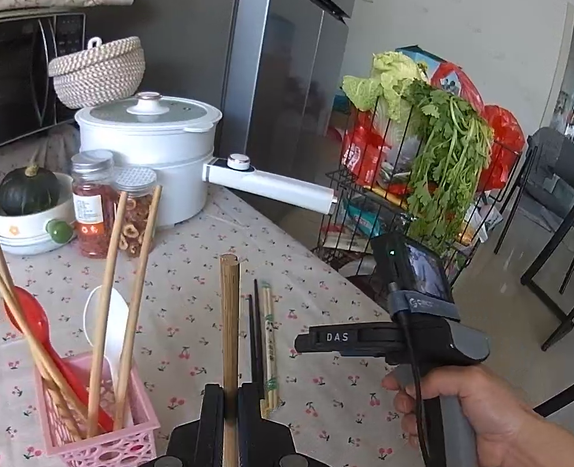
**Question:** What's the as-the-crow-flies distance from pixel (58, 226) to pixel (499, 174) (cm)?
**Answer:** ~61.2 cm

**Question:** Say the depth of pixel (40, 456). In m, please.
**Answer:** ~0.207 m

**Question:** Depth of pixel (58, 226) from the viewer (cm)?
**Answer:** ~39.2 cm

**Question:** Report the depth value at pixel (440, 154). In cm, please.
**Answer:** ~44.5 cm

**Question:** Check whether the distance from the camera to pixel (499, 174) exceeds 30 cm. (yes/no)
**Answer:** yes

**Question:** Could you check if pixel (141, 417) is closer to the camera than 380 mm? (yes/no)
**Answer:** yes

